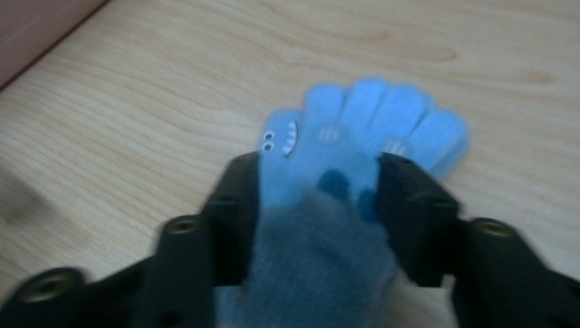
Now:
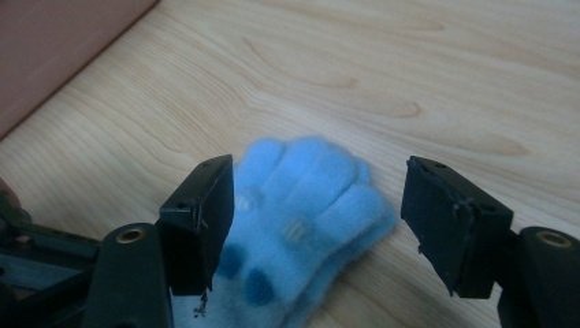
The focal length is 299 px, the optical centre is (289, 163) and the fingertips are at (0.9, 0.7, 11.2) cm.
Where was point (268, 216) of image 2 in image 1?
[360, 143]
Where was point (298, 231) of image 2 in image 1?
[399, 150]
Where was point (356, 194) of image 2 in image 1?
[437, 117]
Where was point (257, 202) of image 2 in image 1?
[345, 133]
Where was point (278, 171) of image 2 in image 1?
[350, 107]
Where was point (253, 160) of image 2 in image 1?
[320, 101]
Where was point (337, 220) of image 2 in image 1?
[429, 138]
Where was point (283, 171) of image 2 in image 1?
[357, 106]
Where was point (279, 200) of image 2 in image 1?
[365, 128]
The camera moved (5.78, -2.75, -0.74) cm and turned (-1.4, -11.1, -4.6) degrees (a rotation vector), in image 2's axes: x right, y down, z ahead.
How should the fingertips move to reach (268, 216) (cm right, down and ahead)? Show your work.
In image 1: (360, 143)
Lens distortion: small
With the camera's turn undone = (360, 143) rotated by (1.4, 11.1, 4.6) degrees = (427, 143)
Shift in x = 427 - 268 = 159 px
Pixels from centre = 427 - 289 = 138 px
Depth = (focal length · move right - pixels from centre · move ahead) / shift = (299 · 5.78 - 138 · (-0.74)) / 159 = (1728.22 - (-102.12)) / 159 = 1830.34 / 159 = 11.5 cm
Right of the camera = (x - centre x) · depth / focal length = (268 - 289) · 11.5 / 299 = -0.8 cm
Down from the camera = (y - centre y) · depth / focal length = (216 - 163) · 11.5 / 299 = 2.0 cm
Offset = (right, down, depth) - fingertips = (-0.8, 2.0, 11.5) - (0.9, 0.7, 11.2) = (-1.7, 1.3, 0.3) cm
If I closed now, would that point be between the fingertips? maybe
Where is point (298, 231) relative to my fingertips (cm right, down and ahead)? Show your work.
In image 1: (399, 150)
Lens distortion: small
With the camera's turn undone = (399, 150) rotated by (1.4, 11.1, 4.6) degrees = (472, 153)
Shift in x = 472 - 298 = 174 px
Pixels from centre = 472 - 289 = 183 px
Depth = (focal length · move right - pixels from centre · move ahead) / shift = (299 · 5.78 - 183 · (-0.74)) / 174 = (1728.22 - (-135.42)) / 174 = 1863.64 / 174 = 10.7 cm
Right of the camera = (x - centre x) · depth / focal length = (298 - 289) · 10.7 / 299 = 0.3 cm
Down from the camera = (y - centre y) · depth / focal length = (231 - 163) · 10.7 / 299 = 2.4 cm
Offset = (right, down, depth) - fingertips = (0.3, 2.4, 10.7) - (0.9, 0.7, 11.2) = (-0.6, 1.7, -0.5) cm
If I closed now, would that point be between the fingertips? maybe
